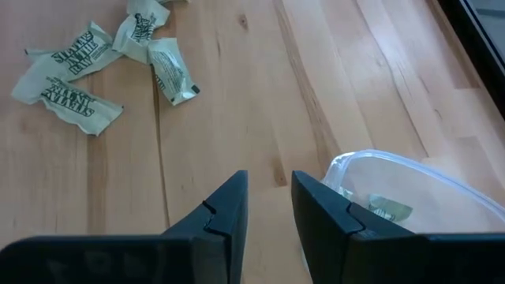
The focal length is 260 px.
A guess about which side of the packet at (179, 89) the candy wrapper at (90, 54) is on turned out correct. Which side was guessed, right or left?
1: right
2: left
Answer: 2
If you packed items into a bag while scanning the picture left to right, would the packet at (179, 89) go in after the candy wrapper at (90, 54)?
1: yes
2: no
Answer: 1
